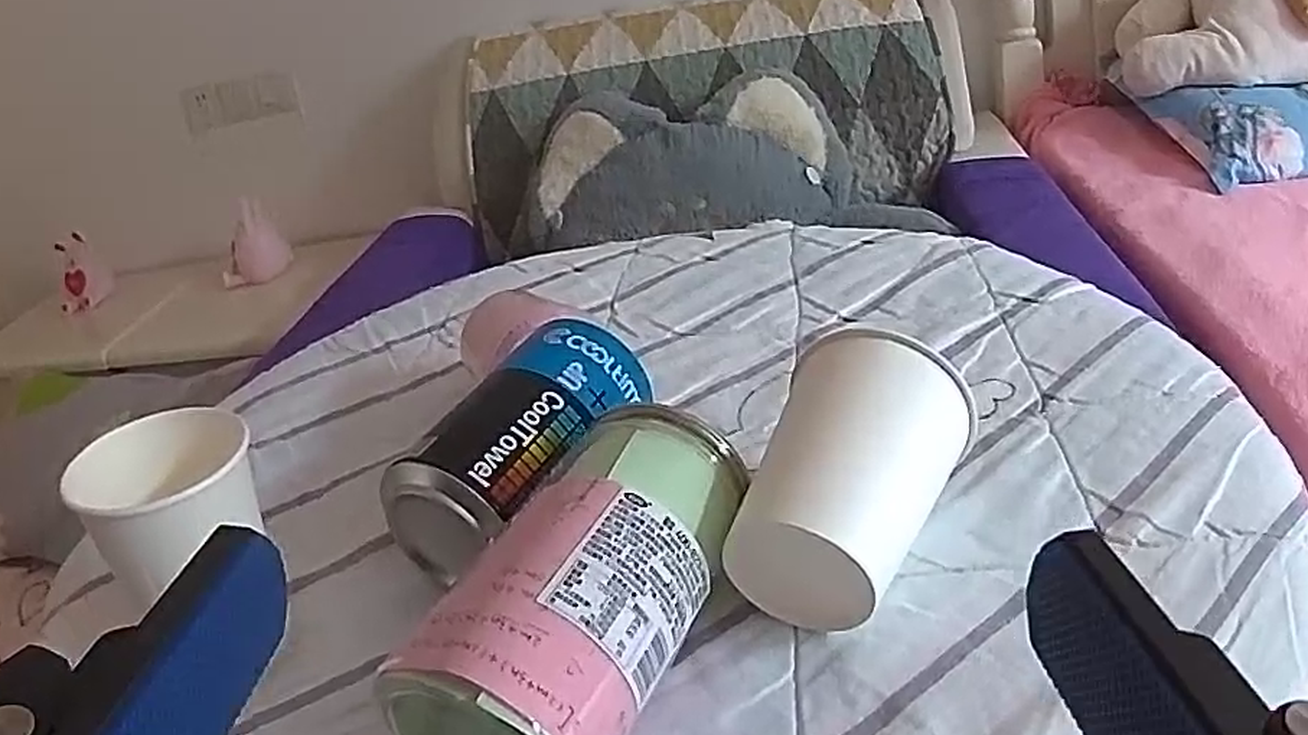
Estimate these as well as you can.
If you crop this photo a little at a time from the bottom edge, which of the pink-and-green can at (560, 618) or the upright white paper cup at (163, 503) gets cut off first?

the pink-and-green can

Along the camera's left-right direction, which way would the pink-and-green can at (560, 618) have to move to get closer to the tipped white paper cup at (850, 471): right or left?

right

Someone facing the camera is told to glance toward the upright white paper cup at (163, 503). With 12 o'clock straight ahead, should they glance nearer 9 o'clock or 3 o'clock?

3 o'clock

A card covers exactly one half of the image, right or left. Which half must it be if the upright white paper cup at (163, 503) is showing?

right

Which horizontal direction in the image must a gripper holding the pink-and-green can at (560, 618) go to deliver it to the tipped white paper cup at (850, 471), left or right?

right

